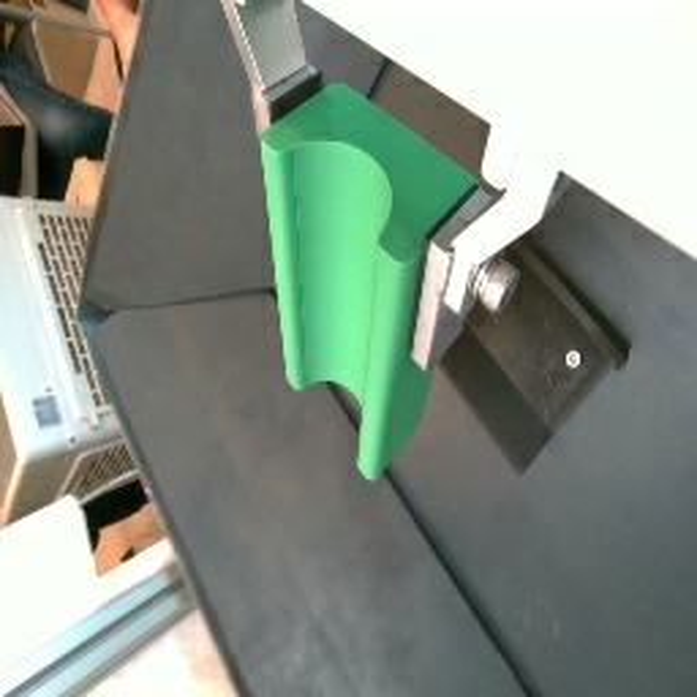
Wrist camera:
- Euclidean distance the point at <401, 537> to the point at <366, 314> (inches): 12.2
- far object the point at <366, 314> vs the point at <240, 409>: point at <240, 409>
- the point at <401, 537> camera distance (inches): 16.7
